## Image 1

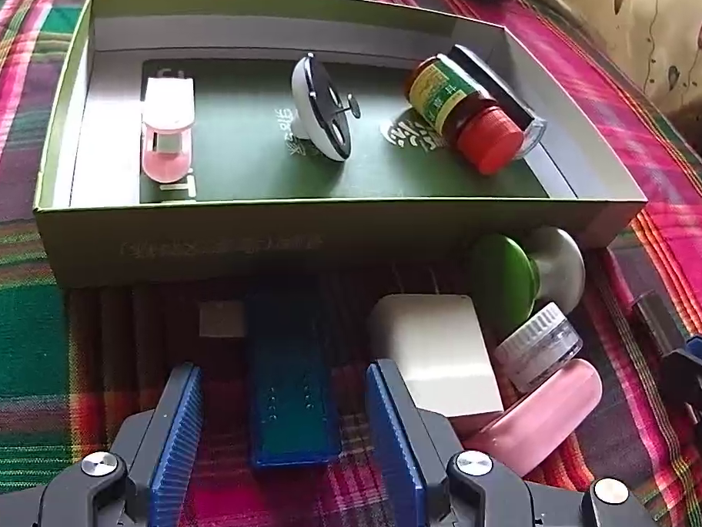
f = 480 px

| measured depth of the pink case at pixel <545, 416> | 11.3 centimeters. |
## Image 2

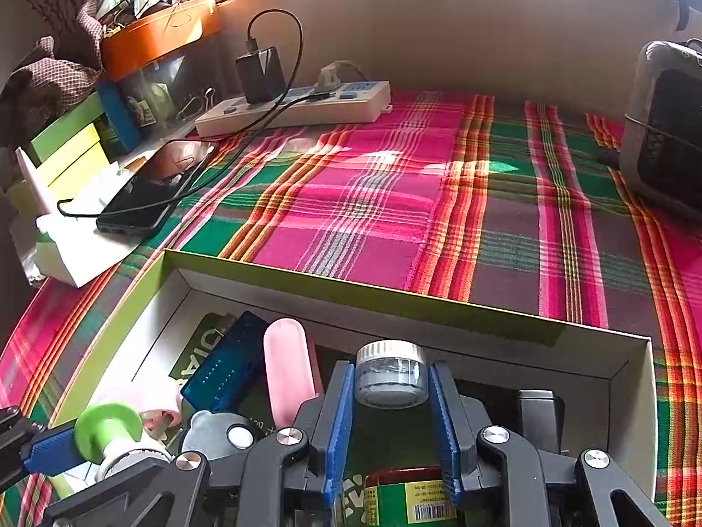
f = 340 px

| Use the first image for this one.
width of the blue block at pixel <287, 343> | 2.2 centimeters. |
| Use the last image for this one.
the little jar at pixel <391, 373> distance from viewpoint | 11.2 centimeters. |
